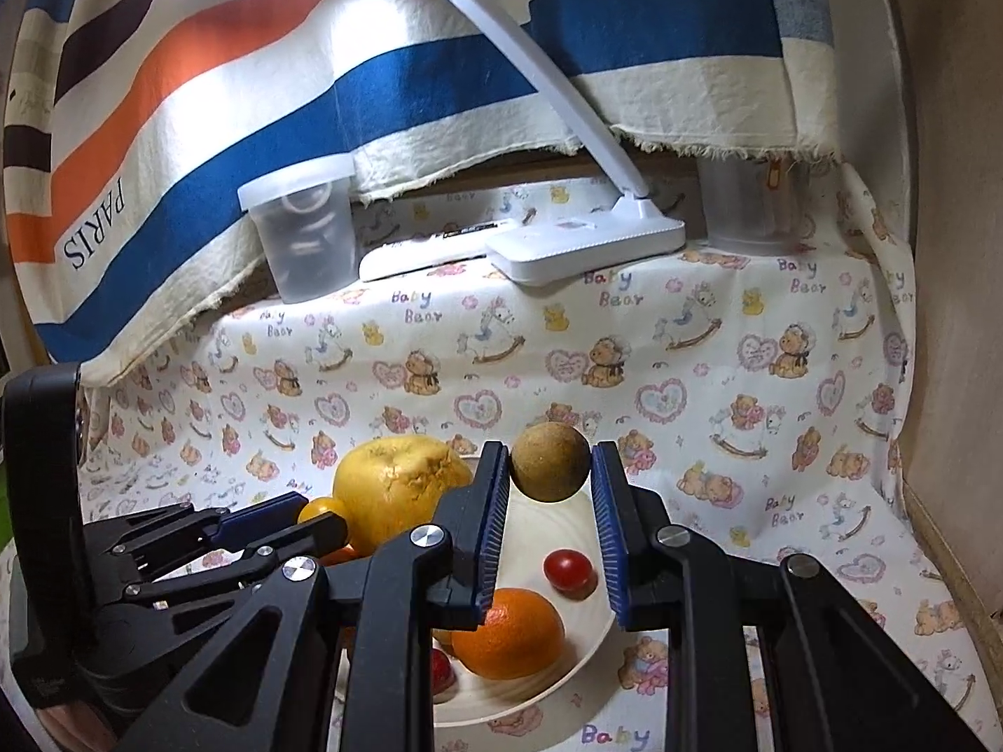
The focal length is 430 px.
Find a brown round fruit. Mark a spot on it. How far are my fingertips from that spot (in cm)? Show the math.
Where the fingertips would meet: at (553, 461), depth ≈ 12.9 cm
Brown round fruit: at (550, 463), depth ≈ 11.2 cm
Ahead = object depth - fingertip depth = 11.2 - 12.9 = -1.7 cm
Right of the fingertips ≈ -0.1 cm
Down from the fingertips ≈ -0.4 cm
Distance = √(ahead² + right² + down²) = √((-1.7)² + (-0.1)² + (-0.4)²) = 1.7 cm
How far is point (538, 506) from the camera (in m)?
0.268
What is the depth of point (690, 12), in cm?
16.4
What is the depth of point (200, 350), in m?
0.316
